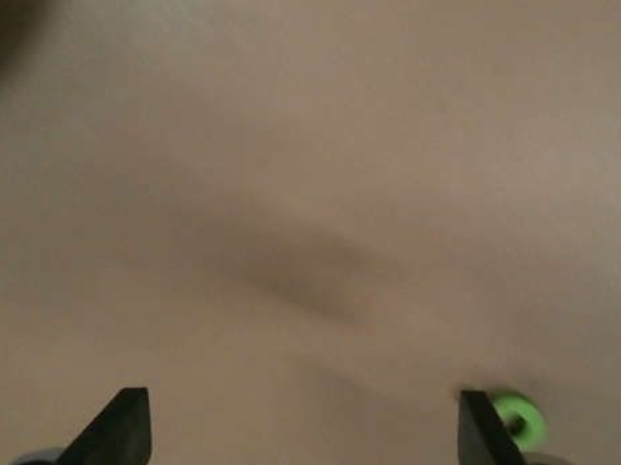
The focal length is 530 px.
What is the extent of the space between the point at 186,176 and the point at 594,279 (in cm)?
17.0

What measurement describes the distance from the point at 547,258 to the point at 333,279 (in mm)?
86

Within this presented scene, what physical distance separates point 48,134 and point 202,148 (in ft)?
0.209

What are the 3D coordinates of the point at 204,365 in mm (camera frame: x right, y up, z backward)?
(-46, -58, -231)

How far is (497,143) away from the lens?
0.648ft

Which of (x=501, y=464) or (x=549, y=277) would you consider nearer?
(x=501, y=464)

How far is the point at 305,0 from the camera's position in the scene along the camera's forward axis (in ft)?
0.636

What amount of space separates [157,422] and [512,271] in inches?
6.63

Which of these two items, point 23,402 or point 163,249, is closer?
point 163,249

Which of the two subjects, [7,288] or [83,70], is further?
[7,288]

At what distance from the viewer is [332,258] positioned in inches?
8.45

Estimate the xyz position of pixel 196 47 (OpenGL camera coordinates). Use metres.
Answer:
(-0.044, 0.071, -0.202)

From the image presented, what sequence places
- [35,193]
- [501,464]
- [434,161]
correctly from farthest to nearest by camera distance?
[35,193]
[434,161]
[501,464]

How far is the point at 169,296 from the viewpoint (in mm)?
226

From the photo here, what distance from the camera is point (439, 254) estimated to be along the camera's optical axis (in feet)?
0.687

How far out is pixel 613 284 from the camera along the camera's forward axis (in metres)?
0.204

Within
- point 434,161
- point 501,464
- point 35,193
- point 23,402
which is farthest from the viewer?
point 23,402

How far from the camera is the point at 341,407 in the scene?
0.229 m

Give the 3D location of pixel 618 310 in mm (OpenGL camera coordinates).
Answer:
(125, -32, -206)

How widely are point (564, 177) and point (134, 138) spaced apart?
17.0cm

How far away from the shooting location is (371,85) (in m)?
0.198

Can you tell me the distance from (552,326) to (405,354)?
62 mm

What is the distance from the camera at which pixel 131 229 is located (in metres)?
0.221
